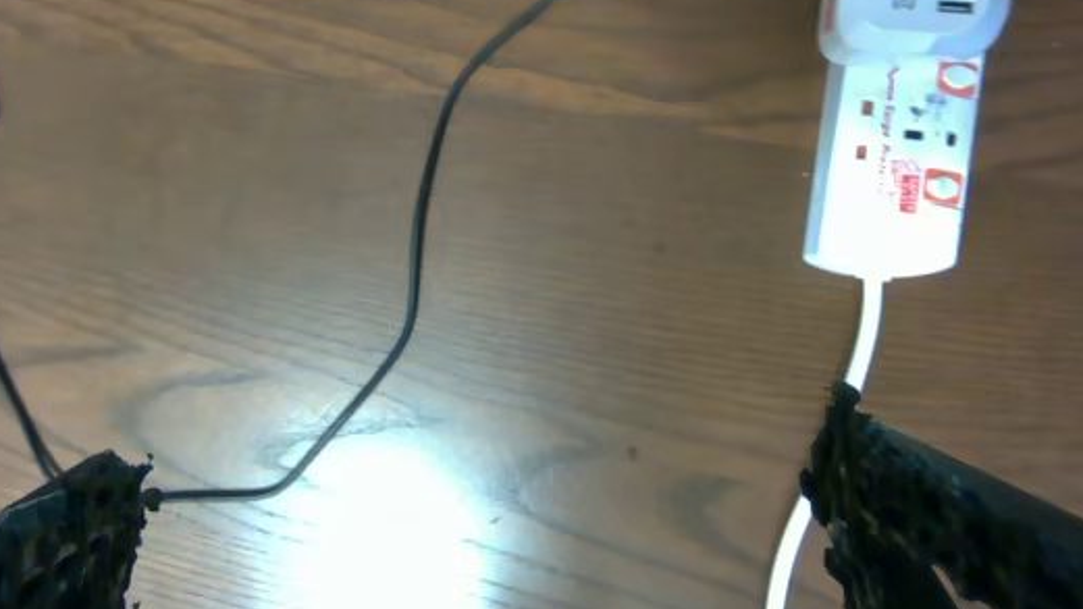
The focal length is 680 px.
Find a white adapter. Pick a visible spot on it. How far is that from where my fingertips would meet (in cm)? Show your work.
Where the fingertips would meet: at (445, 488), depth ≈ 9.5 cm
White adapter: at (907, 34), depth ≈ 29.9 cm
Forward = object depth − fingertip depth = 29.9 − 9.5 = 20.4 cm
Right of the fingertips ≈ 20.6 cm
Down from the fingertips ≈ -12.7 cm
Distance = √(forward² + right² + down²) = √(20.4² + 20.6² + (-12.7)²) = 31.7 cm
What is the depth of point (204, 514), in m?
0.401
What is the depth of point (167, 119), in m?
0.413
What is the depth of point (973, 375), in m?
0.337
